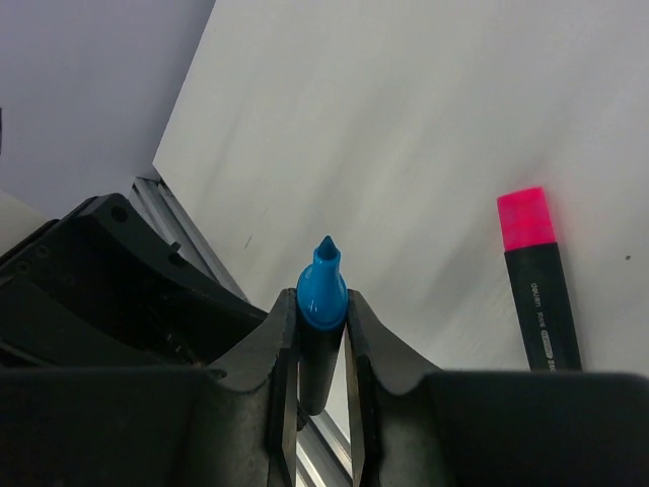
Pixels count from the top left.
- How far does the camera sit from point 284,139?
- 38.7 cm
- What's the length of the vector from point 625,327 to point 490,180?
- 10.7 cm
- How distant is point 425,297 from point 534,80?
- 14.9 cm
- I need to know: is point 534,80 over 40 cm from the camera?
- no
